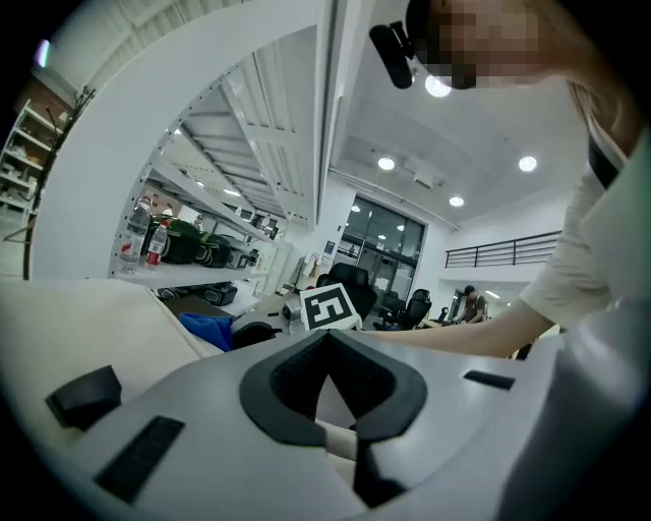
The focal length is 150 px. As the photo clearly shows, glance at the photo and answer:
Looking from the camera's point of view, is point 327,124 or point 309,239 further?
point 309,239

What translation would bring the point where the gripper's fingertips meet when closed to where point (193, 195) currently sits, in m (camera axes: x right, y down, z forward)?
(-0.577, -0.306, 0.407)

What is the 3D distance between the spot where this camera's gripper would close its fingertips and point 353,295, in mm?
1134

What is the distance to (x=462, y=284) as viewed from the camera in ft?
15.786

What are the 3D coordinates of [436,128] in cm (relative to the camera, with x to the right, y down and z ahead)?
(321.2, -363.7, 308.3)

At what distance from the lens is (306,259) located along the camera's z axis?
520.8 centimetres

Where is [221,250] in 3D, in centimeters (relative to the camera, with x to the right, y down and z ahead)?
(-82.1, -2.7, 107.1)

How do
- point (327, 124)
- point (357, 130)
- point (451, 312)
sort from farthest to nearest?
point (451, 312), point (357, 130), point (327, 124)

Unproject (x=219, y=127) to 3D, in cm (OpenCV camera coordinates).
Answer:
(-62.8, -74.8, 63.7)

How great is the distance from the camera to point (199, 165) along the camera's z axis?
342.2 cm

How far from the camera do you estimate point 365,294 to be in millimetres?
1167

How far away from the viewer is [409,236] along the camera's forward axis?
6.059 m

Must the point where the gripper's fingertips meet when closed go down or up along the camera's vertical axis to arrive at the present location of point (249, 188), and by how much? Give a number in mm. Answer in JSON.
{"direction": "up", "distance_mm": 757}

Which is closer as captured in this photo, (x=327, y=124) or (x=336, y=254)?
(x=327, y=124)

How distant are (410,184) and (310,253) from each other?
15.898 ft

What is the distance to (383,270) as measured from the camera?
587.2 centimetres

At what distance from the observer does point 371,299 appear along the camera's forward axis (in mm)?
1144

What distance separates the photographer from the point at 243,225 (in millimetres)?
1042

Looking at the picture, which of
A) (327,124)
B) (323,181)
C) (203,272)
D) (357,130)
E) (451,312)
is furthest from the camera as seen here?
(451,312)

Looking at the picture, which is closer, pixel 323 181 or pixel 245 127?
pixel 245 127

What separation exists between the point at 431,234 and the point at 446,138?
3.752 meters

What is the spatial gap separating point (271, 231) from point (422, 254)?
5938 mm

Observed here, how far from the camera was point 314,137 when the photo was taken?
1516 millimetres

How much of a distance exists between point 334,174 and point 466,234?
5.900 m

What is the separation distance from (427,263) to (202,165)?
28.232 feet

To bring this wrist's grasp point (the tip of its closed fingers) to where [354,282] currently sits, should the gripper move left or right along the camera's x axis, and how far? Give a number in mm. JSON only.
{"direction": "right", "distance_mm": 228}

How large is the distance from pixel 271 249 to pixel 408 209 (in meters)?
5.874
